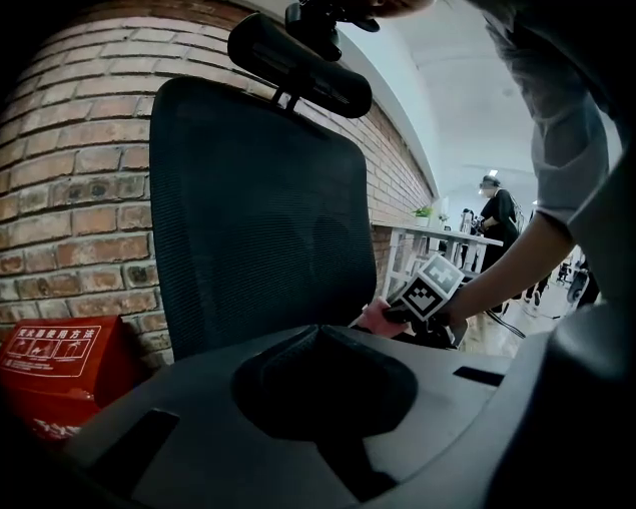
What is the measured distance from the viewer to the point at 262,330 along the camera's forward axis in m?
0.22

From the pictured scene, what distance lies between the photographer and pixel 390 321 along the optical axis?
14.06 inches

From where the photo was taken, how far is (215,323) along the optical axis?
0.562 feet

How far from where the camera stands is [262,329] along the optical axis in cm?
22.0

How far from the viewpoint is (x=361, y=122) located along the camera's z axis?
2.185 ft

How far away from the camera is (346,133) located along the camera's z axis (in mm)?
597
